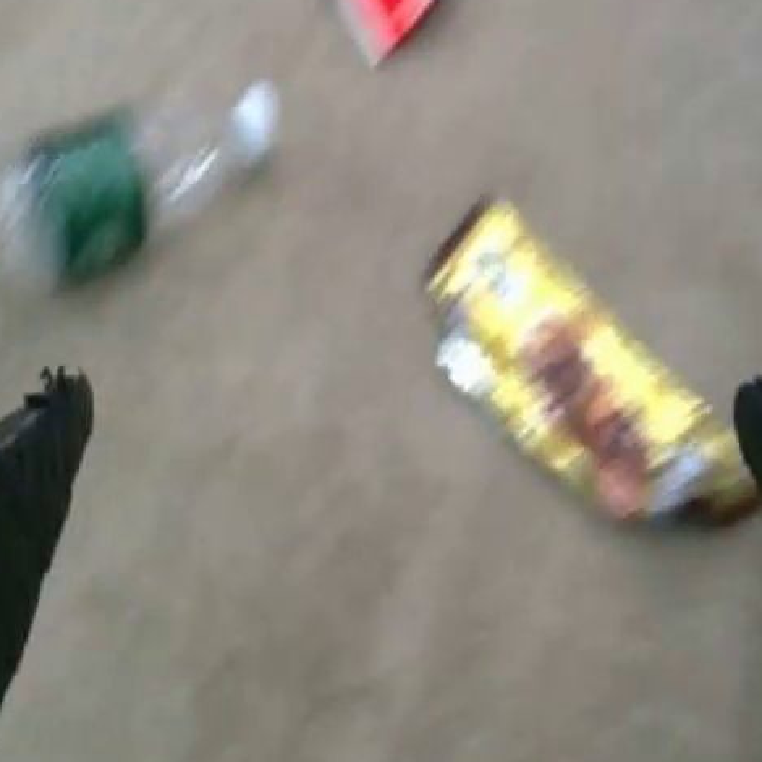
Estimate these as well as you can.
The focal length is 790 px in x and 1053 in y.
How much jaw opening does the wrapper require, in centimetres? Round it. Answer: roughly 8 centimetres
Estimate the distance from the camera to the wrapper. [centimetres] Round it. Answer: Somewhere near 43 centimetres.
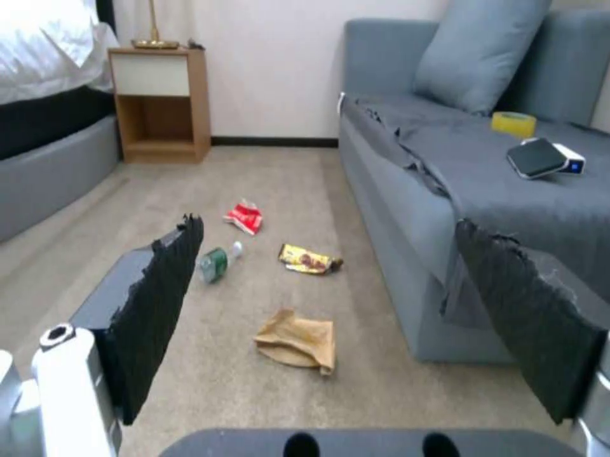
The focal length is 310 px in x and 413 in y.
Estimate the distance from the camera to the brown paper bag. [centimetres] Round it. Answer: Somewhere near 68 centimetres.
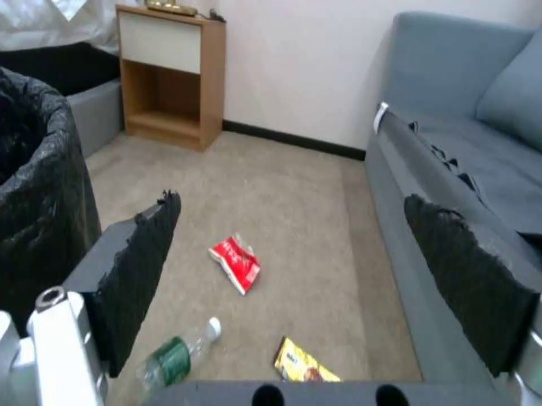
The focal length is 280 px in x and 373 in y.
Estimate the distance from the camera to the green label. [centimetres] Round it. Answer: Somewhere near 48 centimetres.
